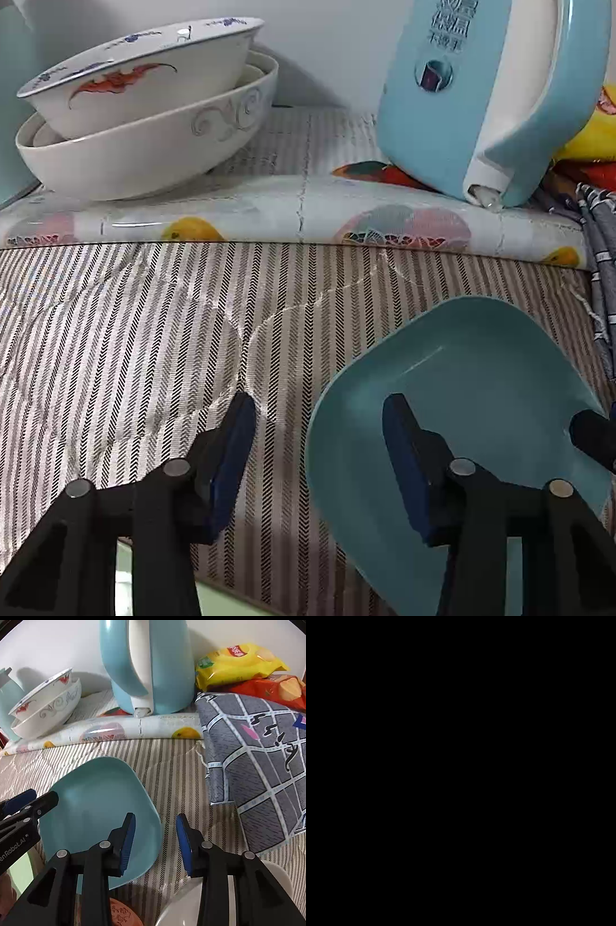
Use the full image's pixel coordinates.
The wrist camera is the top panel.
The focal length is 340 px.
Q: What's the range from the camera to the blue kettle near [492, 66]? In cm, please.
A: 13.7 cm
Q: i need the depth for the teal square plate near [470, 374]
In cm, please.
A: 15.6 cm
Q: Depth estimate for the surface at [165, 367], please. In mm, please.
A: 161 mm
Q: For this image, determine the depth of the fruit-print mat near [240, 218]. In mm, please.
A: 185 mm
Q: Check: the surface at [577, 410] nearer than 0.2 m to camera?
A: Yes
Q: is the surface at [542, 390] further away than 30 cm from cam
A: No
